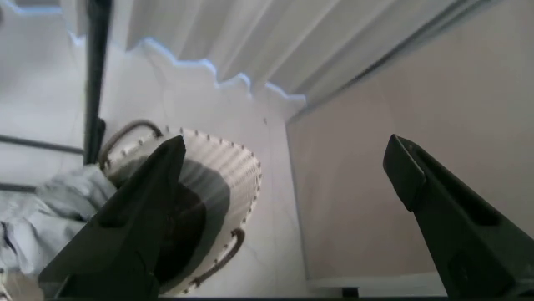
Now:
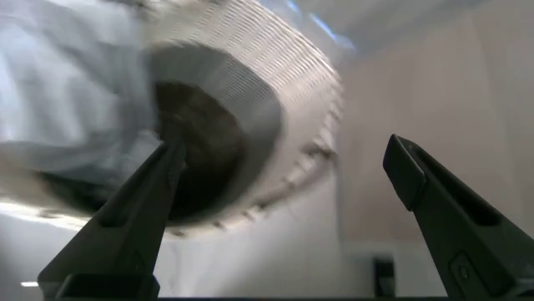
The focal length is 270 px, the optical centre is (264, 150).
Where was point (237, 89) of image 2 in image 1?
[193, 176]
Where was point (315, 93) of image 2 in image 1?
[248, 178]
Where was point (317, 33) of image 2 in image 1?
[272, 98]
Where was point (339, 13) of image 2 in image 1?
[286, 81]
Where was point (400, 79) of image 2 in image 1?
[340, 134]
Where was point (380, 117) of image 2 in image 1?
[328, 167]
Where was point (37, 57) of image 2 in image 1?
[46, 226]
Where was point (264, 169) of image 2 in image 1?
[216, 240]
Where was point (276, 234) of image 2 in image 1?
[246, 282]
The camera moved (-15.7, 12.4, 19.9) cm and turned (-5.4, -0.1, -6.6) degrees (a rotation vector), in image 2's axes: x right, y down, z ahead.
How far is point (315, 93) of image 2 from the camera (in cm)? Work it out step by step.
Match in image 1: (248, 178)
Lens distortion: small
With the camera's turn undone = (248, 178) rotated by (5.4, 0.1, 6.6) degrees = (247, 151)
Shift in x = 247 - 315 = -68 px
Pixels from centre = 247 - 264 = -17 px
Depth = (focal length * move right - pixels from centre * move ahead) / shift = (270 * (-15.7) - (-17) * 19.9) / (-68) = (-4239 - (-338.3)) / (-68) = -3900.7 / (-68) = 57.4 cm
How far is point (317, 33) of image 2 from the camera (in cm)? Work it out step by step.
Match in image 1: (272, 98)
Lens distortion: small
With the camera's turn undone = (272, 98) rotated by (5.4, 0.1, 6.6) degrees = (280, 72)
Shift in y = 72 - 33 = 39 px
Pixels from centre = 72 - 150 = -78 px
Depth = (focal length * move down - pixels from centre * move ahead) / shift = (270 * 12.4 - (-78) * 19.9) / 39 = (3348 - (-1552.2)) / 39 = 4900.2 / 39 = 125.6 cm
